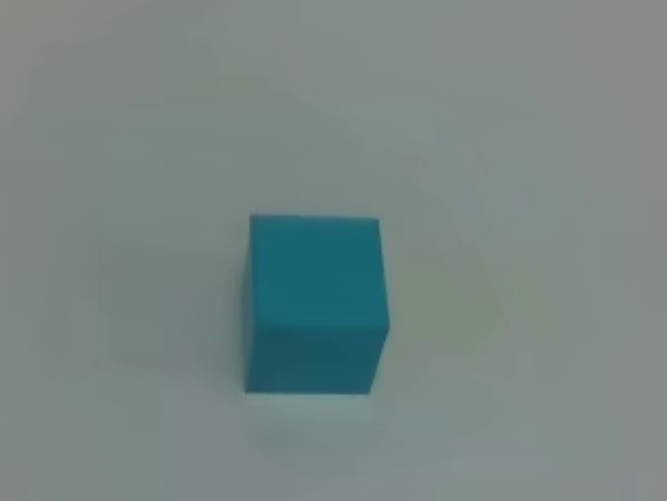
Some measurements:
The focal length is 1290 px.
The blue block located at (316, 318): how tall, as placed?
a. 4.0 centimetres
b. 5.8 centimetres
a
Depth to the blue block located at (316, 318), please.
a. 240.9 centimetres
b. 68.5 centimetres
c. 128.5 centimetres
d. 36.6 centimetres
d
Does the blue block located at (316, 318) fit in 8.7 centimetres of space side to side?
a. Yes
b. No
a
